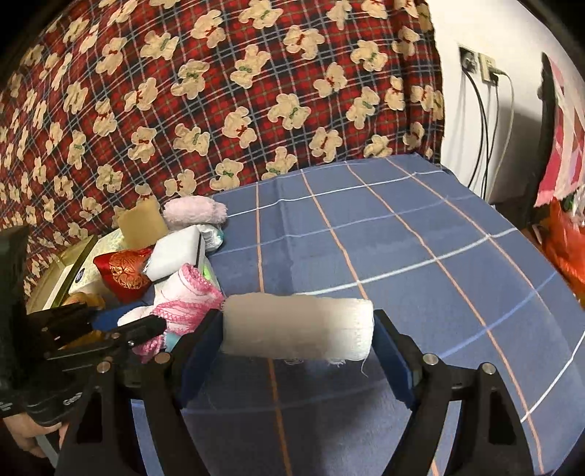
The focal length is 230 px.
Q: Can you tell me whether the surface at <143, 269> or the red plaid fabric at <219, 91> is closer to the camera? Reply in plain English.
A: The surface at <143, 269> is in front.
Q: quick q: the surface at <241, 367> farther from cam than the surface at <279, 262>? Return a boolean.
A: false
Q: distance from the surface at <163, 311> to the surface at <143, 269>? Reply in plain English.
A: I'd say 125 mm.
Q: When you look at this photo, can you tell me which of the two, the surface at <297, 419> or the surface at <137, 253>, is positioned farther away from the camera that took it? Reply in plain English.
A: The surface at <137, 253>.
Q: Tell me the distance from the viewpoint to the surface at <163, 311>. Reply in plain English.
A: Its depth is about 150 mm.
